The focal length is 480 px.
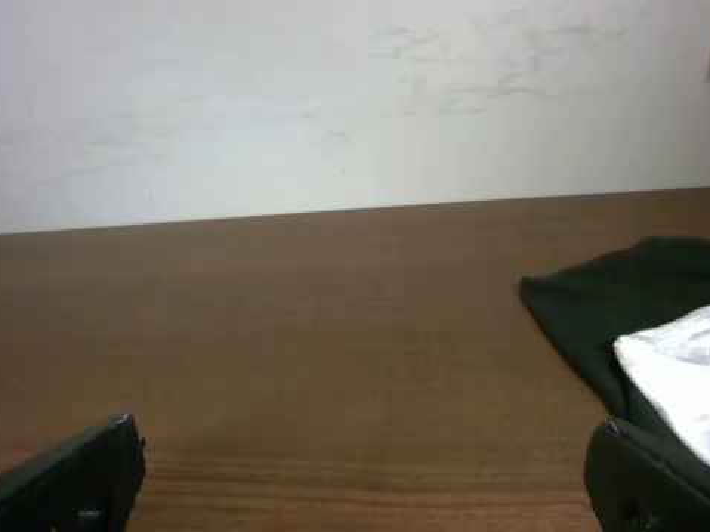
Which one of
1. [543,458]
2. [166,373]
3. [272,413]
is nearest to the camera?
[543,458]

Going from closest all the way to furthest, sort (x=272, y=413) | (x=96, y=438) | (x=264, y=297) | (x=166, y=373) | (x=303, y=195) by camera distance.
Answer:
(x=96, y=438) → (x=272, y=413) → (x=166, y=373) → (x=264, y=297) → (x=303, y=195)

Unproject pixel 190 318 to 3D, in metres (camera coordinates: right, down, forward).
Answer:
(-0.153, 0.049, 0.449)

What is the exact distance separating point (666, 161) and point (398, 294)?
38.9 cm

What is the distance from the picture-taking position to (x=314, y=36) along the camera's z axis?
531mm

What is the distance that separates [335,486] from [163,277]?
0.337 m

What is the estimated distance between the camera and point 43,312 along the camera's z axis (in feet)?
1.599

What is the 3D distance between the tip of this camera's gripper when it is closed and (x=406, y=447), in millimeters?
218

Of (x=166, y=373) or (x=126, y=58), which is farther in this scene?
(x=126, y=58)

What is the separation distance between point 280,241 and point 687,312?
0.407 m

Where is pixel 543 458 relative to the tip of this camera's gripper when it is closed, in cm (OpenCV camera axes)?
(10.8, 7.8, 18.2)

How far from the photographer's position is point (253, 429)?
32.3cm

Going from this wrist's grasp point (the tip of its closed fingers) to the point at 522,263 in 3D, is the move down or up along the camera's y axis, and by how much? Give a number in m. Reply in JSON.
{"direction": "up", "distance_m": 0.037}

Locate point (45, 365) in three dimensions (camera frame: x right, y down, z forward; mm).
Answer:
(-264, 85, 411)

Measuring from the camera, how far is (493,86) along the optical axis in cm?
54.2

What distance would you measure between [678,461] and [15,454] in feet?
1.283

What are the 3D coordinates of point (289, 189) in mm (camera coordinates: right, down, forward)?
(-85, -99, 625)

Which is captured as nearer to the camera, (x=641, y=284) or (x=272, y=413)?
(x=272, y=413)

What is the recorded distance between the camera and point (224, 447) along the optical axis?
1.028 feet

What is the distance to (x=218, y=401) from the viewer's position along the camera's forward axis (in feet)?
1.146

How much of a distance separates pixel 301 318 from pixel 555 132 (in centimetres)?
37.6

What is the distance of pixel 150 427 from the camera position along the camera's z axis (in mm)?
335

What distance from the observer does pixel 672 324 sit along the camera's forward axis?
34.4 centimetres

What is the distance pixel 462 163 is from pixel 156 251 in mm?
389

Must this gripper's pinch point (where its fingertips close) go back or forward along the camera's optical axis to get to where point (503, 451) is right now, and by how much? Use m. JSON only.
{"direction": "forward", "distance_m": 0.190}

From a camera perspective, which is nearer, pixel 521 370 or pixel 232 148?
pixel 521 370

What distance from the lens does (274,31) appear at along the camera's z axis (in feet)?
1.745
